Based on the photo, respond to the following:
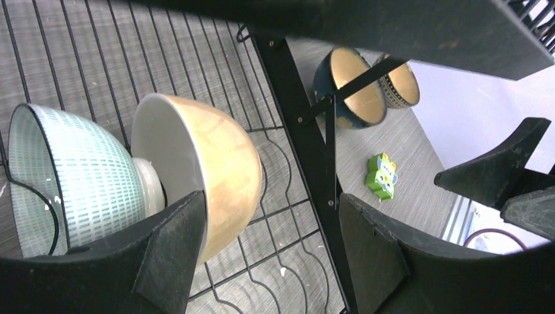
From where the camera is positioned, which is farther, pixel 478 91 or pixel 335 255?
pixel 478 91

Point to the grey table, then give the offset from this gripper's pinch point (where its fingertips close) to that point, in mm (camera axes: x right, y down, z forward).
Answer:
[413,147], offset (285, -42, 436)

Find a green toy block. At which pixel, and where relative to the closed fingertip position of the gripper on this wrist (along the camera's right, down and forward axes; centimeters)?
(383, 175), offset (16.9, 0.9, 29.6)

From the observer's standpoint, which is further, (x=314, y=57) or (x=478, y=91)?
(x=478, y=91)

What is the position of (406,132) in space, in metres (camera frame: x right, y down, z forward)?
(0.268, -0.055, 0.587)

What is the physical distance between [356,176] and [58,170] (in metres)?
0.381

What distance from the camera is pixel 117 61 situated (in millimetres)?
258

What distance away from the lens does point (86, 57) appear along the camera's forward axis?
0.796 ft

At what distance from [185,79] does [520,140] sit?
344 mm

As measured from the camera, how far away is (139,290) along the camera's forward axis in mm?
74

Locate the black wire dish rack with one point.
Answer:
(303, 125)

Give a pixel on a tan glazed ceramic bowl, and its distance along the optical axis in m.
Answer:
(218, 173), 0.151 m

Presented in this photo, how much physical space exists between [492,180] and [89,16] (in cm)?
41.7

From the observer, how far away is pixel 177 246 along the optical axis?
0.102 m

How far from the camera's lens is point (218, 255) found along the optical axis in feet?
0.860

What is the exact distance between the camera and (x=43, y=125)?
121 mm

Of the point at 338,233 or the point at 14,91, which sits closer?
the point at 14,91

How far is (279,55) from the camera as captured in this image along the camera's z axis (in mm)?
320

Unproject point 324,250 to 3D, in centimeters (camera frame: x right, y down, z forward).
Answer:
(5.8, 11.1, 34.4)

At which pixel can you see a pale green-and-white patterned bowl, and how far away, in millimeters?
(72, 184), 115 millimeters

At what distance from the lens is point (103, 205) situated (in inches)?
4.85

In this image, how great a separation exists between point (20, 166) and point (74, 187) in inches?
4.14
